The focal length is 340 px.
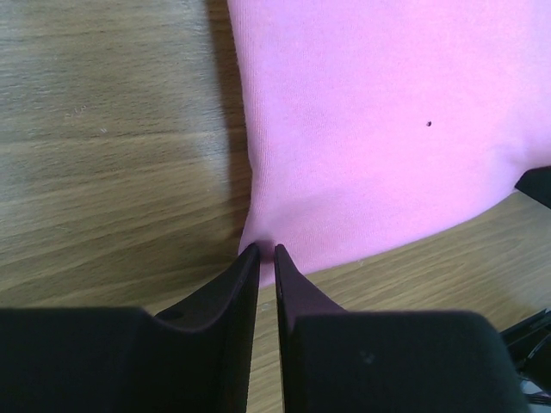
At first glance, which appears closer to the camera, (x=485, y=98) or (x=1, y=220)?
(x=1, y=220)

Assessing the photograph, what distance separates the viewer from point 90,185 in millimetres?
112

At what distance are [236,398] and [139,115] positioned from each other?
0.092 metres

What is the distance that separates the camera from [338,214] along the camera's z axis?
164 millimetres

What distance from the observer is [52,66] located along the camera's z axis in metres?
0.095

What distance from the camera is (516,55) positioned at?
16.8cm

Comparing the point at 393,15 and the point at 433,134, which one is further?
the point at 433,134

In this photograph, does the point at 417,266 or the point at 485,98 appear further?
the point at 417,266

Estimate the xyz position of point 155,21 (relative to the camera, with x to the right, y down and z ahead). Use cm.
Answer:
(-3.7, -5.7, 10.1)

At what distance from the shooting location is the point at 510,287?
0.972 ft

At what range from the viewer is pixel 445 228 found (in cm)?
20.9

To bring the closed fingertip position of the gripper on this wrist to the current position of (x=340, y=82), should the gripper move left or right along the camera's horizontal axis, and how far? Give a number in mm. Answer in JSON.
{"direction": "right", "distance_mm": 31}

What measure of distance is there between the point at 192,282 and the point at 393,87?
12.2 cm

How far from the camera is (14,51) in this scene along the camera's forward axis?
9.0 centimetres

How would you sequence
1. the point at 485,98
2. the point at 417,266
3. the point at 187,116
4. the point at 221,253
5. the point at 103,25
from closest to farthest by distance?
the point at 103,25
the point at 187,116
the point at 221,253
the point at 485,98
the point at 417,266

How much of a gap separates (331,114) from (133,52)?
7.6 cm

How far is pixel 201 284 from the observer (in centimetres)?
14.9

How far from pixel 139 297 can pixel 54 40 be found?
0.095 m

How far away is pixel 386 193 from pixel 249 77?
0.093 metres

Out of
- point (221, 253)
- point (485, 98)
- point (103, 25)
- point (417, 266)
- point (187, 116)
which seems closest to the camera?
point (103, 25)

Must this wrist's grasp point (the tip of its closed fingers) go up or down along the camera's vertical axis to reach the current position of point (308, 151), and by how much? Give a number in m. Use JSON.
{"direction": "up", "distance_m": 0.041}

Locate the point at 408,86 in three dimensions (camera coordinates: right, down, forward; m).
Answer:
(0.058, -0.055, 0.148)

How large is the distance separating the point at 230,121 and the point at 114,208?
5.2 cm

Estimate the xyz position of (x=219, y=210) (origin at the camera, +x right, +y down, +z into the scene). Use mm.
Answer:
(-24, 0, 138)

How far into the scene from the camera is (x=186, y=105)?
0.115m

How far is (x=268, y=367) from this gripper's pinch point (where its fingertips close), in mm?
88

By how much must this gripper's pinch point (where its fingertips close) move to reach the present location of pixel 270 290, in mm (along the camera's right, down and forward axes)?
(2, 24, 21)
